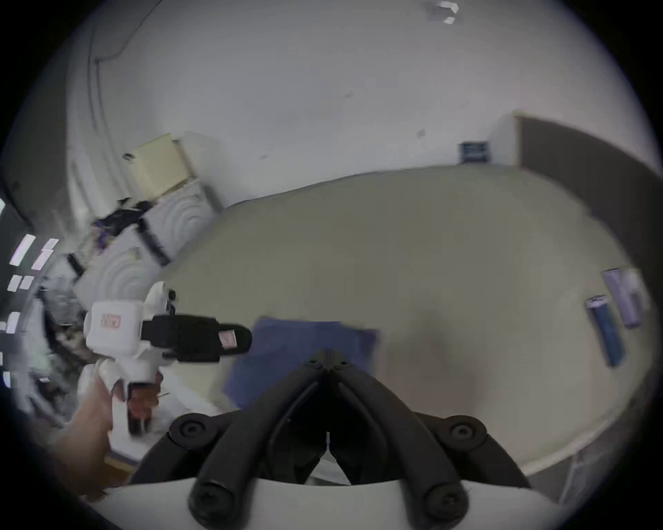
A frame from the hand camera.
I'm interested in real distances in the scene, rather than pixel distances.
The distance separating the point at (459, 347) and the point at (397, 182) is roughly 80.8 centimetres.
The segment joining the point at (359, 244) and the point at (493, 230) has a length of 37.1 centimetres.
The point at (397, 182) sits 84.2 centimetres from the camera.
